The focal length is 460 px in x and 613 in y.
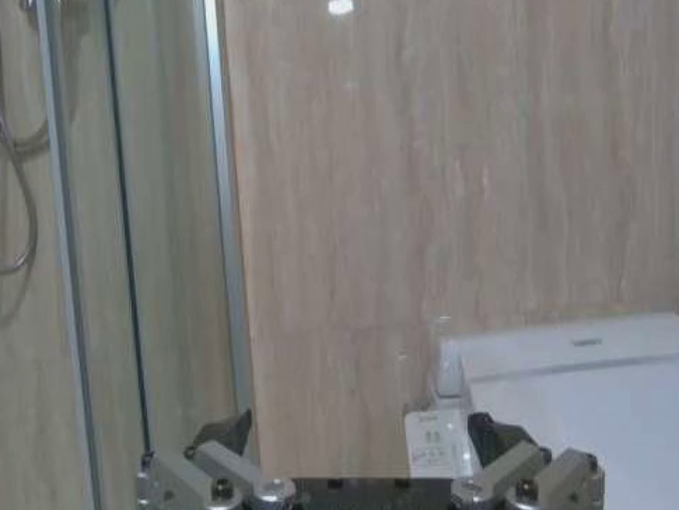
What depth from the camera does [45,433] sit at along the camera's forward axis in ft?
3.187

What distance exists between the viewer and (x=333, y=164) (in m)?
0.925

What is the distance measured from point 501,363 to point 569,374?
0.091 m

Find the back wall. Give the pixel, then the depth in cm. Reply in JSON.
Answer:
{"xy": [479, 152], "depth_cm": 90.6}

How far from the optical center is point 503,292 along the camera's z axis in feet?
2.937

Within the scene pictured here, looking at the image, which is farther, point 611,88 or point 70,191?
point 611,88

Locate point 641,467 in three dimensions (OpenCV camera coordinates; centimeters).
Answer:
(34.6, 18.2, 50.4)

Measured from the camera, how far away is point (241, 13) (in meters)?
0.944

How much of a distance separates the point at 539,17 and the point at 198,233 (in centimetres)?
73.7

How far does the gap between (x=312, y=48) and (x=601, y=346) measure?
0.666m

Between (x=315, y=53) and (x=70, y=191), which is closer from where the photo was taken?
(x=70, y=191)

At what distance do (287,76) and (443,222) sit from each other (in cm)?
38.6

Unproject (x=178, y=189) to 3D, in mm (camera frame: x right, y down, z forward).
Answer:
(-282, -85, 793)

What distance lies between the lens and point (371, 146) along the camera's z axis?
92.1 cm

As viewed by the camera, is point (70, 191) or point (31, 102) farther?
point (31, 102)

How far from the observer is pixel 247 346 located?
917 millimetres

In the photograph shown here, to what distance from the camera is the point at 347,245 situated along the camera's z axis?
91.5 centimetres

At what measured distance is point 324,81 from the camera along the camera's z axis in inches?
36.69
